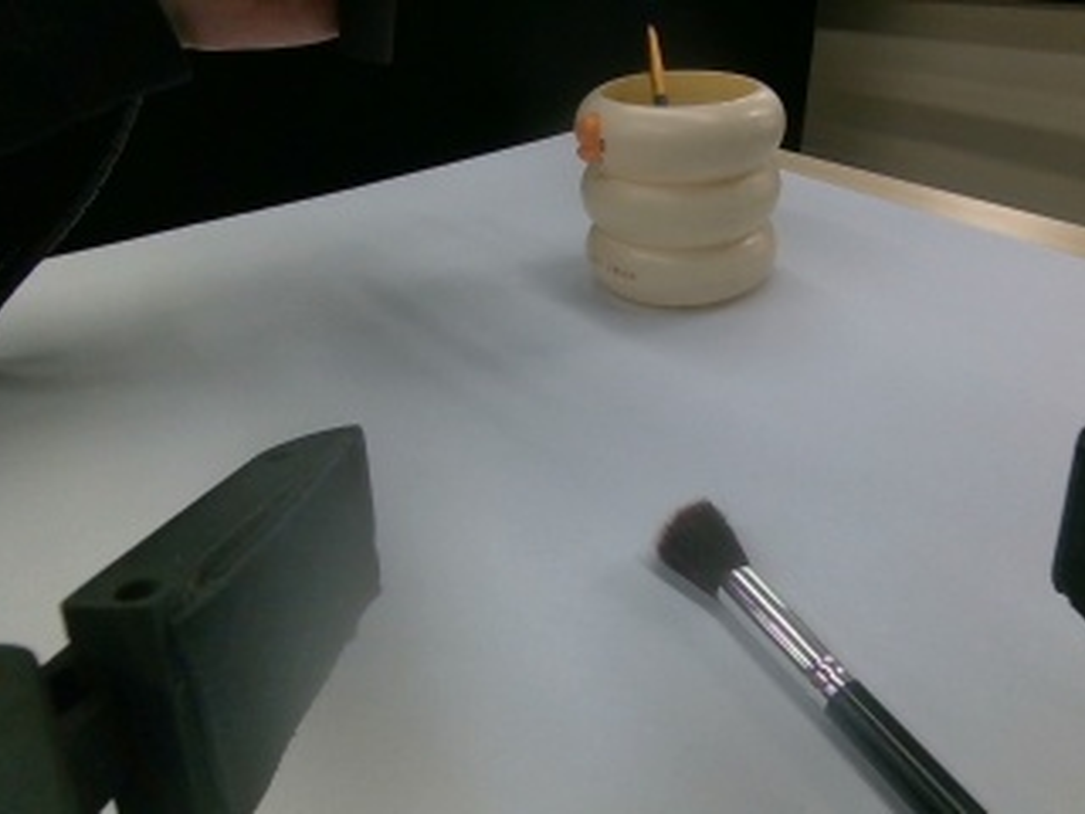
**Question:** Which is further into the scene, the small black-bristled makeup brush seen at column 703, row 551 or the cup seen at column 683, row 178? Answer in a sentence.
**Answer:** Between the small black-bristled makeup brush seen at column 703, row 551 and the cup seen at column 683, row 178, the greater distance from the camera belongs to the cup.

